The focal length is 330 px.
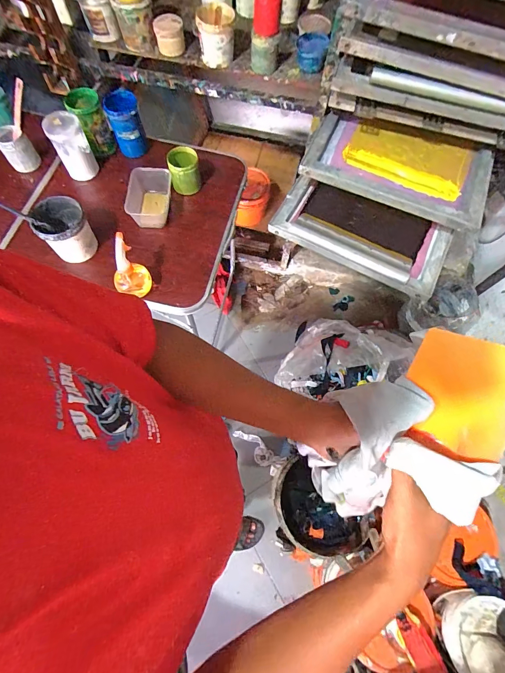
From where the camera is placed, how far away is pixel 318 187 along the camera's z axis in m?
0.98

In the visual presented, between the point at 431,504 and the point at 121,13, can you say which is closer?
the point at 431,504

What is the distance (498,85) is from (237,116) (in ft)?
4.72

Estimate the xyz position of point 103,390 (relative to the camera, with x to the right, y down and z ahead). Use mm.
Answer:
(-123, 44, 270)

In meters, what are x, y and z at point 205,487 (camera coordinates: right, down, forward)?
(-0.051, 0.163, 0.355)

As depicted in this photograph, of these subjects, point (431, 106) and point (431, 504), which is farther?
point (431, 106)

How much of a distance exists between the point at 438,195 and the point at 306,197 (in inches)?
13.98

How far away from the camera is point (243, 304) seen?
1.66m

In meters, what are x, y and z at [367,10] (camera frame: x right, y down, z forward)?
(0.210, -0.596, 0.599)

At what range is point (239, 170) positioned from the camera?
105.8 centimetres

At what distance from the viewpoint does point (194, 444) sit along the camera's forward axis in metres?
0.36

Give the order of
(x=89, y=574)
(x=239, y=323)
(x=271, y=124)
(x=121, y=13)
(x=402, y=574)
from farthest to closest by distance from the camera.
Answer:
(x=271, y=124), (x=239, y=323), (x=121, y=13), (x=402, y=574), (x=89, y=574)

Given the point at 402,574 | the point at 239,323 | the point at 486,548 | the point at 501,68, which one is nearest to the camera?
the point at 402,574

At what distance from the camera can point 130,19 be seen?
1031mm

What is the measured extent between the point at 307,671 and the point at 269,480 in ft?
3.69

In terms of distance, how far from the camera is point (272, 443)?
1393 mm

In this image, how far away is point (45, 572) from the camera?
180 mm

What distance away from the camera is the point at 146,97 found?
1175mm

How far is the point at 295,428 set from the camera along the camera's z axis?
1.172ft

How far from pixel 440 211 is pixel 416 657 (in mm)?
1040

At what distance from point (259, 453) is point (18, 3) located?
168.2cm

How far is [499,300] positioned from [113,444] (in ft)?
4.96

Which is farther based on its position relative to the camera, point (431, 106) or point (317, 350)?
point (317, 350)
